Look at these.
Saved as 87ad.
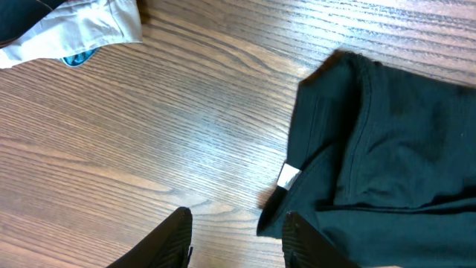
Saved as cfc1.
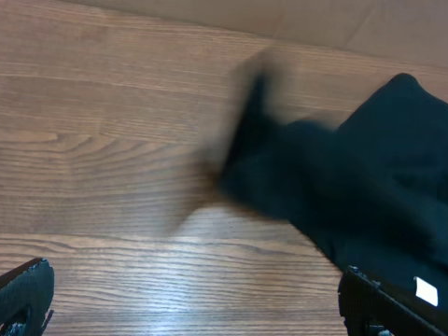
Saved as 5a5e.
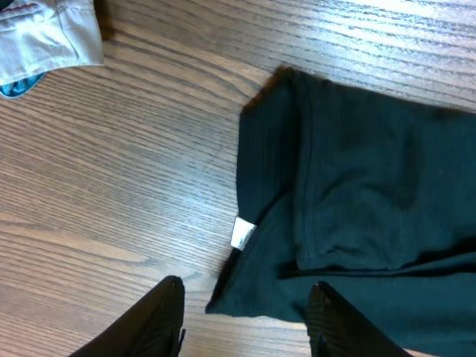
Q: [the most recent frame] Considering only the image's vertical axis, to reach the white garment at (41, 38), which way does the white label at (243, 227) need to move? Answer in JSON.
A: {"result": "up"}
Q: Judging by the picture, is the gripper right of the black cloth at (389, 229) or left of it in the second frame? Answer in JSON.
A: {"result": "left"}
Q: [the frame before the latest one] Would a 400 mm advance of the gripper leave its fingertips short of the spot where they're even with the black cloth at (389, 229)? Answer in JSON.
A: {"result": false}
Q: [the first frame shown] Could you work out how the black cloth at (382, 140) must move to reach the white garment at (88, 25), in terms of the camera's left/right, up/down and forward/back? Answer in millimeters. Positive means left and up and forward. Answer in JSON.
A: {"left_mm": 211, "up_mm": 73, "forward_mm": -49}
